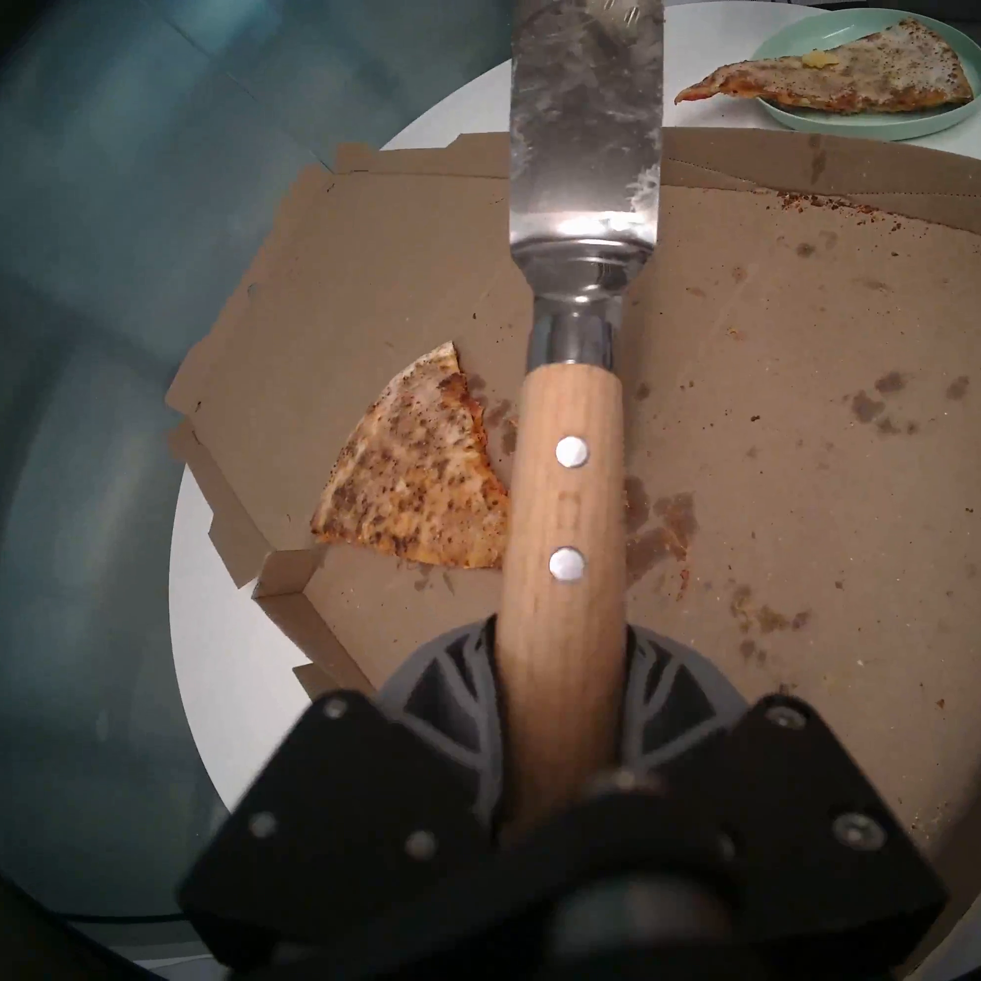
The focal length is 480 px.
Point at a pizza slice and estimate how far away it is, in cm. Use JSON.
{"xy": [414, 492], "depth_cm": 32.5}
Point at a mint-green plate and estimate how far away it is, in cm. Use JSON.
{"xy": [875, 127], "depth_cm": 25.0}
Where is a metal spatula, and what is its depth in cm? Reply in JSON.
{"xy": [585, 124], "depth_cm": 12.1}
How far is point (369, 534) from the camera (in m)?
0.332
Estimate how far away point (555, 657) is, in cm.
9.9
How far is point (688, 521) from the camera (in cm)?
24.3
